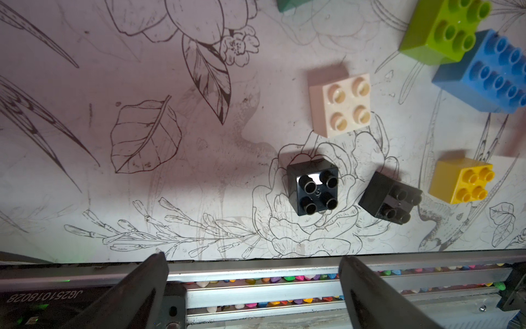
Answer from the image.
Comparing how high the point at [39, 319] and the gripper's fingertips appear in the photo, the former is lower.
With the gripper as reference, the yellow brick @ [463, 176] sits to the right.
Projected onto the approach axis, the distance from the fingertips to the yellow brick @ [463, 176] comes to 0.07 m.
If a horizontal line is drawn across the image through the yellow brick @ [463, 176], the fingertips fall below it.
